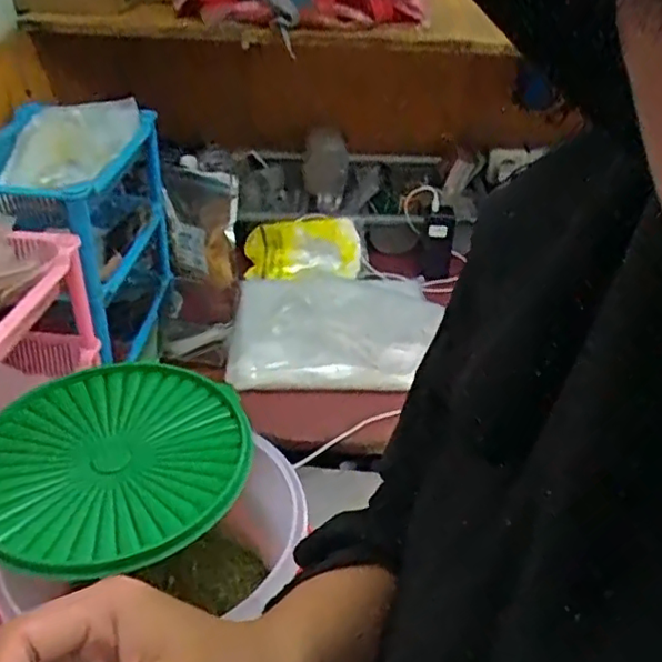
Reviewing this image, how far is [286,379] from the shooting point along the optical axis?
1044 millimetres

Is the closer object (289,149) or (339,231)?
(339,231)

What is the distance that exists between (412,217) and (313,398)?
49.1 centimetres

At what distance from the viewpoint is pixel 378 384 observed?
1.04m

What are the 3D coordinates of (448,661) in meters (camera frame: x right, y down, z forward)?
(0.060, 0.170, 0.358)

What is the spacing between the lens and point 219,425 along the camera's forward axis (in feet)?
2.26

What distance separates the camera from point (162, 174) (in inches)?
48.49

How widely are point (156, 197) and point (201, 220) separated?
0.09 m

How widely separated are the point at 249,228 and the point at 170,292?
0.30 meters

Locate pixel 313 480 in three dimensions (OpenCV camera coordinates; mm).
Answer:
(-23, 198, 921)

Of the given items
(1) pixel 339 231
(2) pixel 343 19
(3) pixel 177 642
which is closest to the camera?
(3) pixel 177 642

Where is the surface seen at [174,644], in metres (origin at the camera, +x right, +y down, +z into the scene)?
(-0.062, 0.124, 0.276)

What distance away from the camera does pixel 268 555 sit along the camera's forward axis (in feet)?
2.45

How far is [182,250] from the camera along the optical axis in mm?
1227

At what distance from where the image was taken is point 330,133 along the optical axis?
157.8 cm

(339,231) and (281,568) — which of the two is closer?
(281,568)

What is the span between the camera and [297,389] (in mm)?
1029

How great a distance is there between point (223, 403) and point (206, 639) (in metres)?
0.43

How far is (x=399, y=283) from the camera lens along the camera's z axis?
1.27 m

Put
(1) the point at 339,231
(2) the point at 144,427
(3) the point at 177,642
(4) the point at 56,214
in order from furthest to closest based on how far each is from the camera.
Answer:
(1) the point at 339,231 → (4) the point at 56,214 → (2) the point at 144,427 → (3) the point at 177,642

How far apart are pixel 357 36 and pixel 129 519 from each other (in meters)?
0.88

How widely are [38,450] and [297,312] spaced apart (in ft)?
1.83
